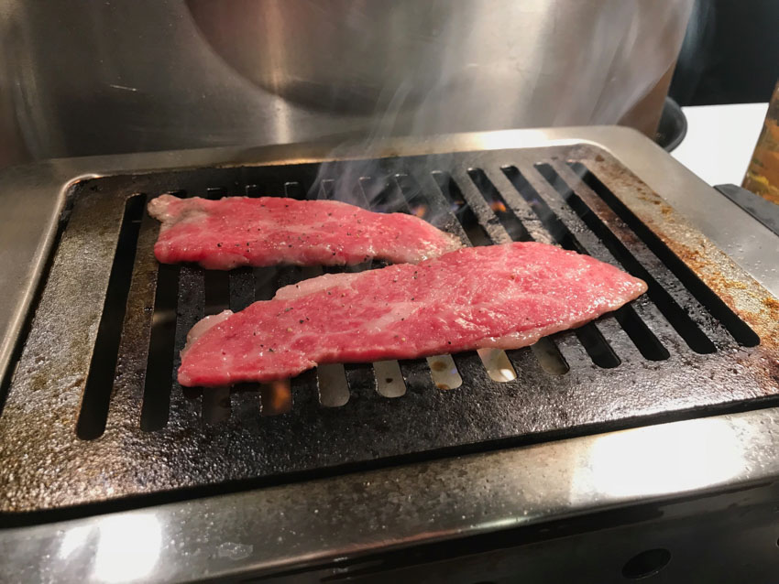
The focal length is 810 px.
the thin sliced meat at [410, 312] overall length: 5.3 inches
